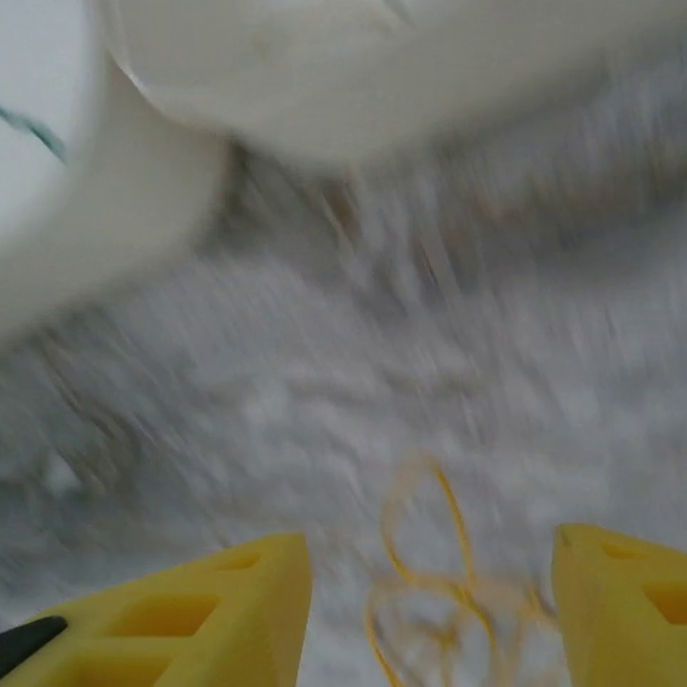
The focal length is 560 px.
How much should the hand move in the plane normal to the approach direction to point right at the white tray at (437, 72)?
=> 0.3 centimeters to the right, 7.4 centimeters up
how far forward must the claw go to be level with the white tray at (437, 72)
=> 10.3 centimeters
